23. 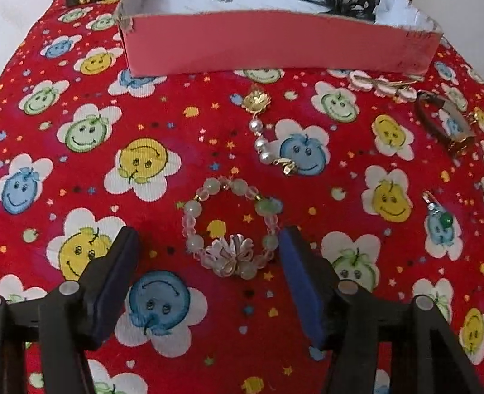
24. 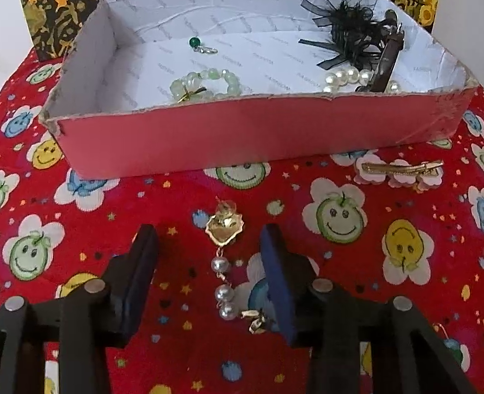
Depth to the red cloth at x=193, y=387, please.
0.092 m
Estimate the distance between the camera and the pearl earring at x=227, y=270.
0.120 m
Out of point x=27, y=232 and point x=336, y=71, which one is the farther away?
point x=336, y=71
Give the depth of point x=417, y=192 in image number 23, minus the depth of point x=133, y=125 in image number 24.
0.040 m
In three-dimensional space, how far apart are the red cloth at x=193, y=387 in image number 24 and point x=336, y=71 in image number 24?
0.228 m
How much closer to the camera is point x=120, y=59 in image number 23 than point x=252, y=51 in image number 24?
0.037 m
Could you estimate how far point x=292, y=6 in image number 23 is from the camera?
0.240 m
